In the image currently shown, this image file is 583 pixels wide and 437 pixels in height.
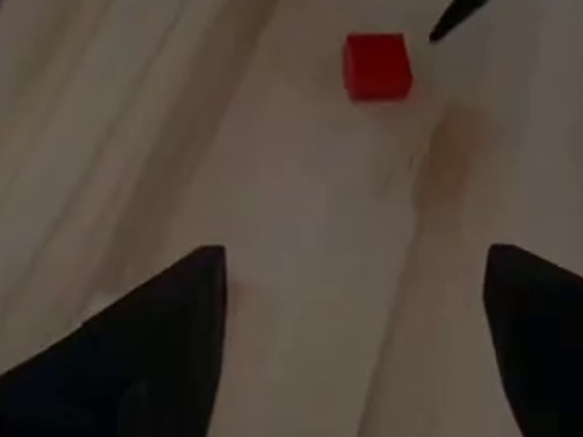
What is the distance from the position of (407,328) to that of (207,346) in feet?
0.768

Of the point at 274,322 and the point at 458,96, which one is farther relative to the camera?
the point at 458,96

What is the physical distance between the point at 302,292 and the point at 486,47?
188 millimetres

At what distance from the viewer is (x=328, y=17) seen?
1.250 feet

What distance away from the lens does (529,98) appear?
37.3 centimetres

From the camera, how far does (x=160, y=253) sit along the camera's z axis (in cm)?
32.0

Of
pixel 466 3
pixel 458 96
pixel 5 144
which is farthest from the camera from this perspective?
pixel 458 96

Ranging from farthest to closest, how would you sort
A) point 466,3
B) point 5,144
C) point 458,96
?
1. point 458,96
2. point 5,144
3. point 466,3

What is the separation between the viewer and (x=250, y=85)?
14.12 inches

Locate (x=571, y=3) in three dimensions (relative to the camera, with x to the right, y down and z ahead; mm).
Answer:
(179, -137, 403)

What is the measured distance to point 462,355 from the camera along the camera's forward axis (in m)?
0.314

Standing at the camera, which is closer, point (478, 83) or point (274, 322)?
point (274, 322)

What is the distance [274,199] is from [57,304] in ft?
0.374

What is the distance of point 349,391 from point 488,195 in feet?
0.419

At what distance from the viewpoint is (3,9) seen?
0.363 meters

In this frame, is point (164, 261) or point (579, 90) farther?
point (579, 90)

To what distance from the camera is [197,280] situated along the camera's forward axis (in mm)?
91

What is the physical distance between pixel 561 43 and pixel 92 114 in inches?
10.98

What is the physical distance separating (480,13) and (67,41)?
0.803ft

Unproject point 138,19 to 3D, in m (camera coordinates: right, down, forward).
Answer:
(-0.087, -0.114, 0.369)

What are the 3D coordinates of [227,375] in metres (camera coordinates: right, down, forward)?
(-0.028, 0.070, 0.302)

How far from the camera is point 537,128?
14.38 inches

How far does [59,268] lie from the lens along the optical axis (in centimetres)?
31.2
